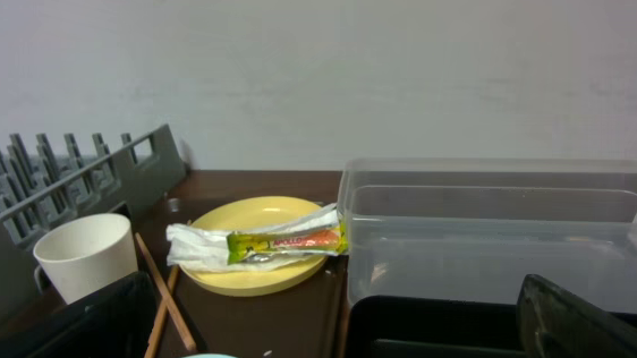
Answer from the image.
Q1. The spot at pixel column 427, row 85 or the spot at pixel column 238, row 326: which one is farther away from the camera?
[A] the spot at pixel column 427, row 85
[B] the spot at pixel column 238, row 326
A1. A

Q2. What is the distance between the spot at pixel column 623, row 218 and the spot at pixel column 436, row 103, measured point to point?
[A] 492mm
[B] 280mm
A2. B

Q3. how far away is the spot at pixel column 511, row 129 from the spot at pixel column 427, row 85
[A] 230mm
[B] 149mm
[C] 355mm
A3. B

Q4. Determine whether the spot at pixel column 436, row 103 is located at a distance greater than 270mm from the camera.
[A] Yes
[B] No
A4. A

